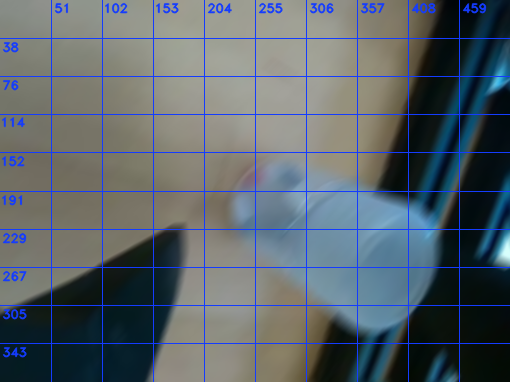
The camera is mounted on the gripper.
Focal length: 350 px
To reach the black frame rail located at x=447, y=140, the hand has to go right.
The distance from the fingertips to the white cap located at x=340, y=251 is 0.028 metres.
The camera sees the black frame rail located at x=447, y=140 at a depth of 0.139 metres.
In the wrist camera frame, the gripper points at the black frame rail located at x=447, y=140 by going up.
